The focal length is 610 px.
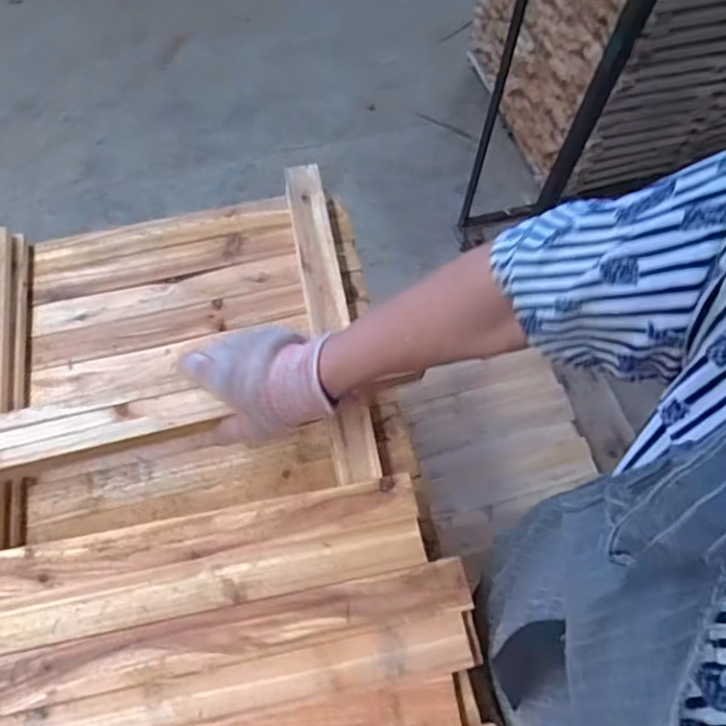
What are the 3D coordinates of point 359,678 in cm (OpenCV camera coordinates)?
(-0.5, 25.5, 52.0)

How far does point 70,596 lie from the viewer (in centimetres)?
53.0

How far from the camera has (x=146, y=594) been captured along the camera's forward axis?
53.1 cm

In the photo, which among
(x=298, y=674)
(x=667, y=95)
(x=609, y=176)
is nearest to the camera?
(x=298, y=674)

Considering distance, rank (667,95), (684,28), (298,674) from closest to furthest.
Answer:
(298,674)
(684,28)
(667,95)

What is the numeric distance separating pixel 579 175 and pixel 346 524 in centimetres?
229.7

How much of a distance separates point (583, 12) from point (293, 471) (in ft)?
6.37

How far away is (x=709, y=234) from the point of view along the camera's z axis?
0.25 m

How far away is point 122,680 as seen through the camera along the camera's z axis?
0.51 m

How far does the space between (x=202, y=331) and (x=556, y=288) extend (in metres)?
0.45

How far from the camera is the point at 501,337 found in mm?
453

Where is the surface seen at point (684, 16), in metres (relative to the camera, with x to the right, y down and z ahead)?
(0.895, -0.970, 1.685)

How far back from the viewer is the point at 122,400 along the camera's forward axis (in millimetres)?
579

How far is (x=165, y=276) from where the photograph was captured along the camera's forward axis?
716mm

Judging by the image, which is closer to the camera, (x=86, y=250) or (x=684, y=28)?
(x=86, y=250)

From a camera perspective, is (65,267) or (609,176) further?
(609,176)

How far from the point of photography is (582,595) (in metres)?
0.32

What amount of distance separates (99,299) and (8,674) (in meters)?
0.38

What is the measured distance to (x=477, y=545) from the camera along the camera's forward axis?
1.34 meters

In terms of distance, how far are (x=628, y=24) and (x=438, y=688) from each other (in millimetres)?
1275

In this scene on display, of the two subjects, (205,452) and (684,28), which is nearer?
(205,452)

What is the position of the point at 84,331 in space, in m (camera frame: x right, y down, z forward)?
(-0.324, -0.037, 0.689)

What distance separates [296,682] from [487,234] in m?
2.27
